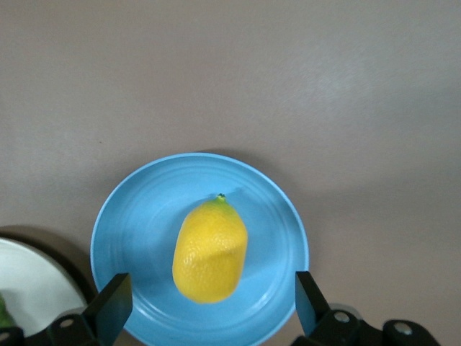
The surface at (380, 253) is 0.0 cm above the tabletop.
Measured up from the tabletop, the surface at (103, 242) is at 2.1 cm.
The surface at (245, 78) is 0.0 cm above the tabletop.
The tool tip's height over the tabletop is 10.7 cm.
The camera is 26.1 cm above the tabletop.
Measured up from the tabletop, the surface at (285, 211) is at 1.9 cm.
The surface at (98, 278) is 2.6 cm above the tabletop.
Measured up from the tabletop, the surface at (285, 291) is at 1.7 cm.
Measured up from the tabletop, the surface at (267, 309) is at 1.6 cm.
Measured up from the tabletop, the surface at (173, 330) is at 1.6 cm.
